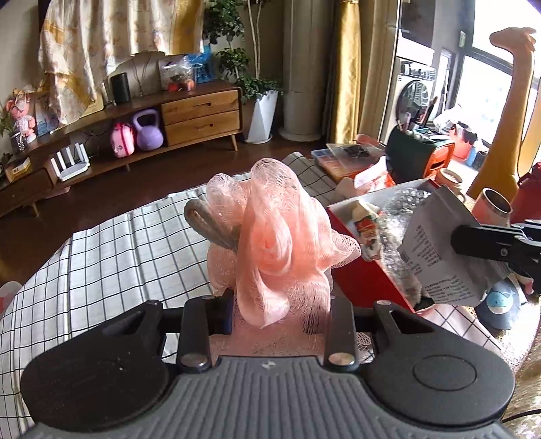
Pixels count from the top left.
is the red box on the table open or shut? open
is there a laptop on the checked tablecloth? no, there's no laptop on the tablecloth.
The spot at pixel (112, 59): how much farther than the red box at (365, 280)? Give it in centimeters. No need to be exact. The spot at pixel (112, 59) is farther by 75 cm.
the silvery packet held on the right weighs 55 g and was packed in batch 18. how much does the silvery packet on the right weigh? 55 g
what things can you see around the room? a table with a checked cloth, pink mesh bundle, red box with packets, silvery packet, wooden cabinet, potted plant, curtains, washing machine, black grippers
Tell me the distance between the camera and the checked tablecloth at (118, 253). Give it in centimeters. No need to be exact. Approximately 44 cm.
